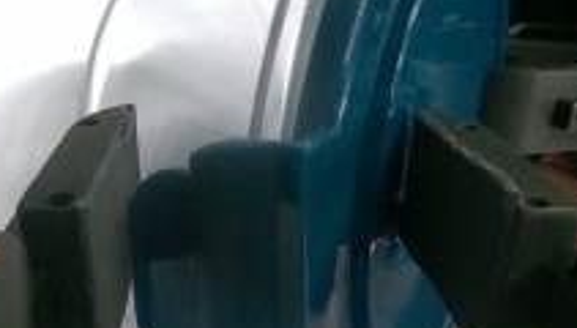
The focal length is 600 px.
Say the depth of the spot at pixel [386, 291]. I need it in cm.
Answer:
roughly 13.8 cm
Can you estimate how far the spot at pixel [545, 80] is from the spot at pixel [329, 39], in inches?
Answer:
roughly 3.6 in
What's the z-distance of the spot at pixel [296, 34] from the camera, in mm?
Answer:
roughly 101 mm
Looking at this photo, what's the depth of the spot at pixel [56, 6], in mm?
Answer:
roughly 173 mm
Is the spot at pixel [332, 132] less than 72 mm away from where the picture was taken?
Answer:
no
